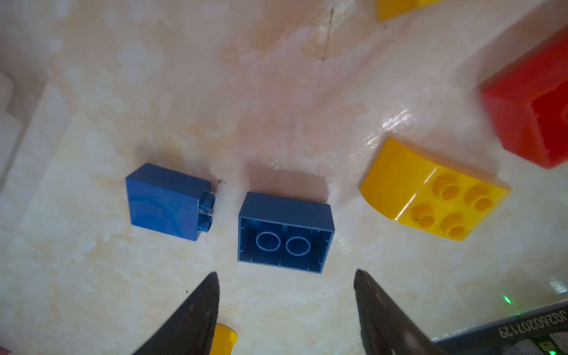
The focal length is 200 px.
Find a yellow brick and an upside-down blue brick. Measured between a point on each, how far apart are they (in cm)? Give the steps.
Yellow brick: at (430, 190), depth ≈ 9.0 cm
Upside-down blue brick: at (285, 231), depth ≈ 11.5 cm
Offset across the image ≈ 7.0 cm
Depth offset = 11.5 − 9.0 = 2.5 cm
Distance = √(offset across the image² + depth offset²) = √(7.0² + 2.5²) = 7.4 cm
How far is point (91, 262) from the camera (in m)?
0.16
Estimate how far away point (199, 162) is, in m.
0.11
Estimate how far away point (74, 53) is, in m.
0.09
